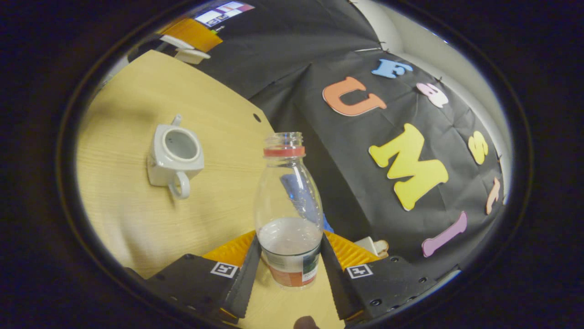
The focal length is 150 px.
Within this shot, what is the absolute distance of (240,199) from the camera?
0.893 feet

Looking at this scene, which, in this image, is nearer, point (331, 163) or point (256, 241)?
point (256, 241)

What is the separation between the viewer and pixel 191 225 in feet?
0.471

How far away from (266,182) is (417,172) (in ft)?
2.226

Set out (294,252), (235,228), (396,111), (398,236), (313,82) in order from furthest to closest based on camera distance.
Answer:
1. (313,82)
2. (396,111)
3. (398,236)
4. (235,228)
5. (294,252)

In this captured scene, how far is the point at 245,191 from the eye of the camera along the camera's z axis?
304mm

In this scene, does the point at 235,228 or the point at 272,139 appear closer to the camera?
the point at 272,139

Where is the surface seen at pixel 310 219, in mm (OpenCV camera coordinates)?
(12, 41, 98)

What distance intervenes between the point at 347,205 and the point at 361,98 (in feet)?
2.101

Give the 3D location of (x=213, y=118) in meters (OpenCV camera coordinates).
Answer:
(-0.239, -0.169, 0.365)

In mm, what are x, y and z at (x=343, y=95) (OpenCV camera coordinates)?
(287, -470, 704)

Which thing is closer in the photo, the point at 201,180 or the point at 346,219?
the point at 201,180

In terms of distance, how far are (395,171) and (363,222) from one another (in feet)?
0.922

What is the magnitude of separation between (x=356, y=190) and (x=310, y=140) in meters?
0.338

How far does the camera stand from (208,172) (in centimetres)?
24.5

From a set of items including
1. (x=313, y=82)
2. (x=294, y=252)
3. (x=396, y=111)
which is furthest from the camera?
(x=313, y=82)

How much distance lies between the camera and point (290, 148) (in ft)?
0.310

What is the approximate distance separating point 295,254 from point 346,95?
866mm

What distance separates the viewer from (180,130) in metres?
0.128

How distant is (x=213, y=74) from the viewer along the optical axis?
0.655 m

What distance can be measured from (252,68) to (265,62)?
102 millimetres

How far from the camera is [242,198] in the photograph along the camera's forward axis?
0.915 ft

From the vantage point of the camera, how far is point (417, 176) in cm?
46.7
